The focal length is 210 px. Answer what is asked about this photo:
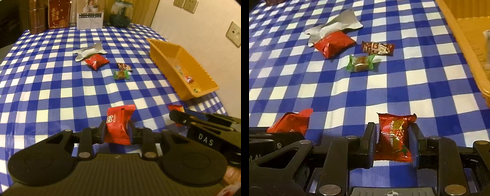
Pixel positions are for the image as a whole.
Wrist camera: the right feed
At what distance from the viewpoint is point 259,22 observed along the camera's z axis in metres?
0.547

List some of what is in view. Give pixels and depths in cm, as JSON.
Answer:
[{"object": "smaller red candy packet", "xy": [394, 135], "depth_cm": 13.8}, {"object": "brown candy", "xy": [378, 48], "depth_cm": 32.9}, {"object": "silver wrapper", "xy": [339, 22], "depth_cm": 39.9}, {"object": "red pouch", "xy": [334, 43], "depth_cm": 35.4}, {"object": "green-wrapped candy", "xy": [362, 62], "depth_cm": 31.0}]

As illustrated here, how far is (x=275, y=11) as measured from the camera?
22.72 inches

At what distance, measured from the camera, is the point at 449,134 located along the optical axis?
218 mm

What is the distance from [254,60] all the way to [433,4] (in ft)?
1.347

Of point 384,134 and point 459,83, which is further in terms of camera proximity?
point 459,83

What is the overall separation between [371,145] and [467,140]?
14.7 cm

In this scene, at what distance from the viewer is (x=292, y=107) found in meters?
0.298

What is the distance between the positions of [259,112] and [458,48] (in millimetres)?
328

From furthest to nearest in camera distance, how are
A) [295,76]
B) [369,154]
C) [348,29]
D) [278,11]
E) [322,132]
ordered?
[278,11], [348,29], [295,76], [322,132], [369,154]

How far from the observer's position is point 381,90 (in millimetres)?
283

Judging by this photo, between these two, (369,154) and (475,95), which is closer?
(369,154)

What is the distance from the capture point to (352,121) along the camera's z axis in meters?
0.259

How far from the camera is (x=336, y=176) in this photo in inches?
2.68

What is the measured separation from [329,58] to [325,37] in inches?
1.52

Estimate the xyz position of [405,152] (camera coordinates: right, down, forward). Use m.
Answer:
(0.023, 0.035, 0.133)

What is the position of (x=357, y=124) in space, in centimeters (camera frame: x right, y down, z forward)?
(-1.5, 3.2, 25.5)

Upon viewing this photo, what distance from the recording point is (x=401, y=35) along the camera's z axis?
0.360 m
